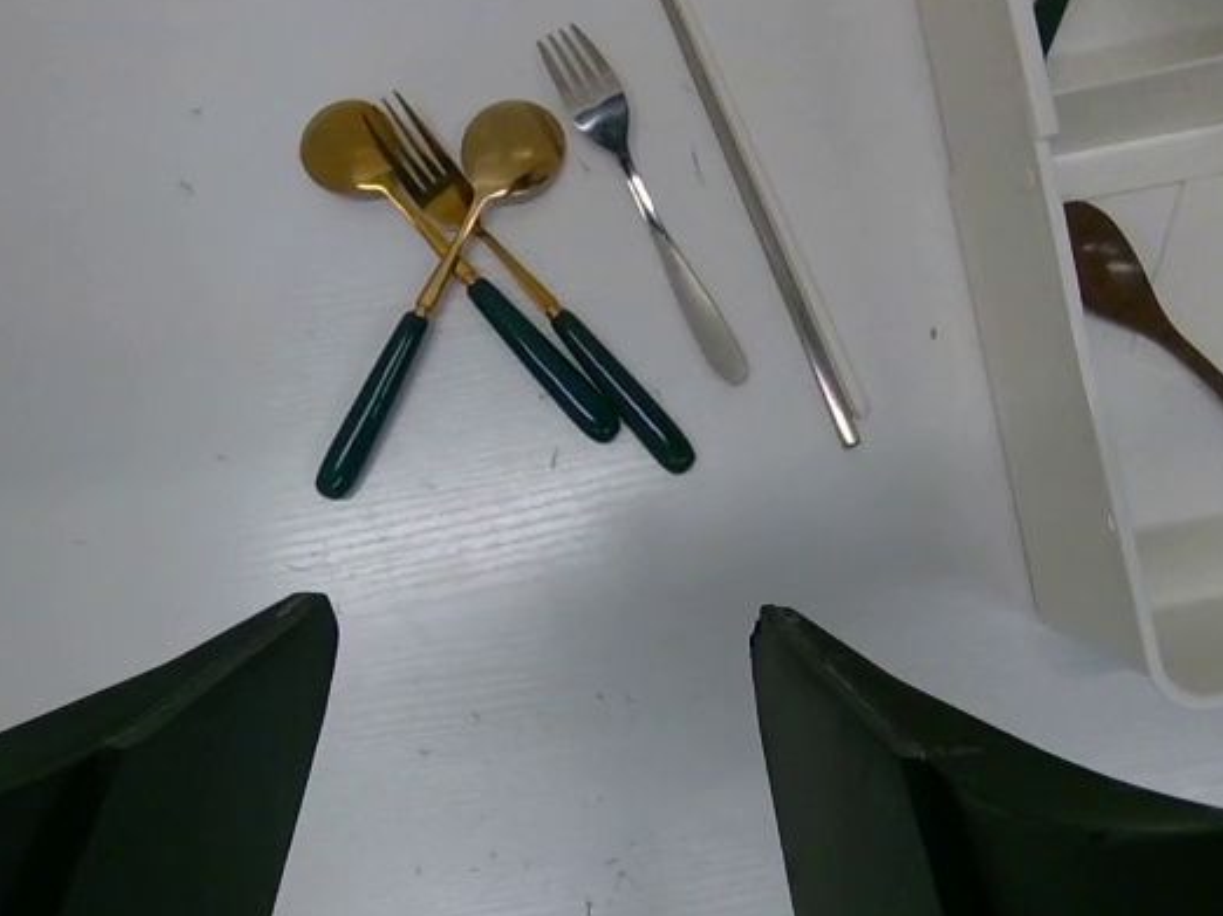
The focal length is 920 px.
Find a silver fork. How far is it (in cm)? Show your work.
Position in the image: (586, 80)
Opposite edges: (560, 32), (736, 384)
Span in pixels = √((736 − 560)² + (384 − 32)²) = 394 px
True span ≈ 16.3 cm
Distance from the camera = focal length × true span ÷ span in pixels = 920 × 16.3 ÷ 394 = 38.1 cm
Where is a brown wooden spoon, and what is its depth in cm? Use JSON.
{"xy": [1118, 291], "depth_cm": 35.3}
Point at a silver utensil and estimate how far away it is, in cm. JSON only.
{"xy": [739, 162], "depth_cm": 37.4}
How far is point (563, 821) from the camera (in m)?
0.38
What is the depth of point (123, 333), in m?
0.39
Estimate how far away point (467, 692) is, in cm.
37.8
